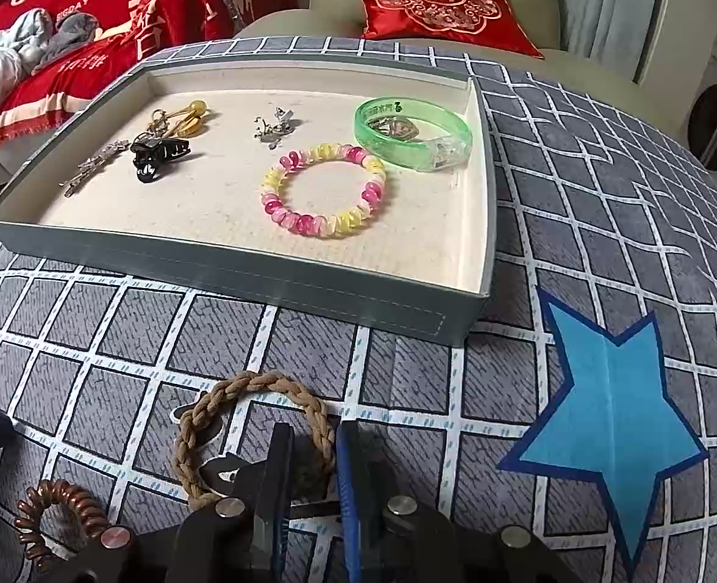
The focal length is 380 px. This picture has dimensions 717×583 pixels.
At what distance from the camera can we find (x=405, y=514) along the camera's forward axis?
0.072 metres

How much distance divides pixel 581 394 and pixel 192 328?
169 mm

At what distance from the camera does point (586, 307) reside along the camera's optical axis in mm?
164

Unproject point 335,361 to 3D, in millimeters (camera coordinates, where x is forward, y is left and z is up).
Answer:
(141, 9, -27)

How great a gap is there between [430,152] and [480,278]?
10.3cm

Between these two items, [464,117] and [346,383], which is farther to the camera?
[464,117]

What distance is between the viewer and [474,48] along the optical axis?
64.4cm

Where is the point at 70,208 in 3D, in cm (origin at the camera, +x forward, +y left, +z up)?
(19.2, 18.7, 6.3)

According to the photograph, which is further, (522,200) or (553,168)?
(553,168)

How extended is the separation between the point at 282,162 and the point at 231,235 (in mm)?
54

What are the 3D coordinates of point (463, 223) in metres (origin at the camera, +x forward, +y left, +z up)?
(0.186, -0.054, 0.036)

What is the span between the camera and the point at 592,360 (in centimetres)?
14.7

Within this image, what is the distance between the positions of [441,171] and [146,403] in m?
0.194

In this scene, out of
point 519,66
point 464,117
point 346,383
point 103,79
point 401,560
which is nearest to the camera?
point 401,560

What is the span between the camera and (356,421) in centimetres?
12.4

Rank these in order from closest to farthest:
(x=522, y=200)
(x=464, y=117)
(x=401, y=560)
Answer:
(x=401, y=560), (x=522, y=200), (x=464, y=117)

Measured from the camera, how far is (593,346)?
151 mm

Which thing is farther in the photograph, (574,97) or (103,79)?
(103,79)

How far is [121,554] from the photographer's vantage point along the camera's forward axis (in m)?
0.049

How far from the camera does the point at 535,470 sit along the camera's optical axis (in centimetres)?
11.8

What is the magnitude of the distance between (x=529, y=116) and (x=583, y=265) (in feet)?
0.555

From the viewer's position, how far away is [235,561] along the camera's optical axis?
0.189 ft

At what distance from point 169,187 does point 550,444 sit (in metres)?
0.233
